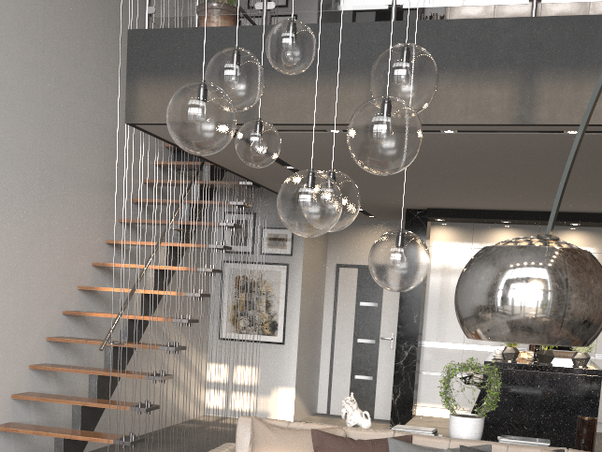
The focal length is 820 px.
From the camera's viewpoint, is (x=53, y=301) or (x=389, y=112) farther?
(x=53, y=301)

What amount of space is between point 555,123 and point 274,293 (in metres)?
5.64

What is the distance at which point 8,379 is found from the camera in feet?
20.8

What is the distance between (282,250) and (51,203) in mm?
3711

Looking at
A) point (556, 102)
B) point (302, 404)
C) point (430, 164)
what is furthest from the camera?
point (302, 404)

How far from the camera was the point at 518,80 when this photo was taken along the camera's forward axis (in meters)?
5.09

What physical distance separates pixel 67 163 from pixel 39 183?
470 mm

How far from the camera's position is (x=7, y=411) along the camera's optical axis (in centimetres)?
632

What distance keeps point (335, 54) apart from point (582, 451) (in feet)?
9.26

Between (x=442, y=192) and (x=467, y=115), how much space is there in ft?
9.87

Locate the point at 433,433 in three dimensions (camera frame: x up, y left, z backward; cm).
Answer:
(-126, -82, -491)

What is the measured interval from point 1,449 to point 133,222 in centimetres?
265

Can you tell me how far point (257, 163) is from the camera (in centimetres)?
340

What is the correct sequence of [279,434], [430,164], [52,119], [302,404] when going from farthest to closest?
[302,404]
[52,119]
[430,164]
[279,434]

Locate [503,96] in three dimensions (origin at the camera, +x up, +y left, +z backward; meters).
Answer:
(0.73, -1.19, -5.10)

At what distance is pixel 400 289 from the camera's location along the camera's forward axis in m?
3.18

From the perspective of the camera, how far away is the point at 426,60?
294 centimetres

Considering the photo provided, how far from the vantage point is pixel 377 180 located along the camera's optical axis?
24.9ft

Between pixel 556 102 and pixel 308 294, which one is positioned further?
pixel 308 294

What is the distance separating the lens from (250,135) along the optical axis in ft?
11.0

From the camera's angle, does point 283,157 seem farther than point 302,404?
No

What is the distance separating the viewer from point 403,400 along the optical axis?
9.42 metres

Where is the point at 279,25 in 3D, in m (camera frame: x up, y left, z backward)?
(0.62, 0.07, -2.80)
